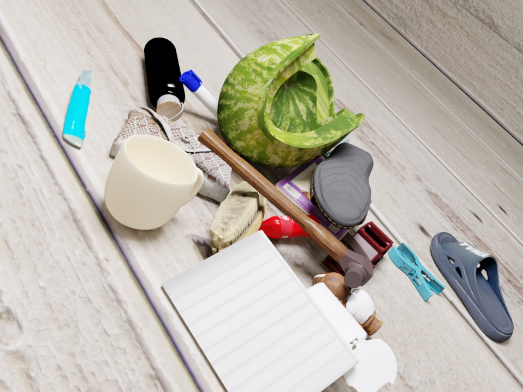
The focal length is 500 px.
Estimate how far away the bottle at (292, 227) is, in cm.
79.6
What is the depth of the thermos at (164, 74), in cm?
90.0
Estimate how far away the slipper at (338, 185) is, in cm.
85.4
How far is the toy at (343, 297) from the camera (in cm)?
73.1
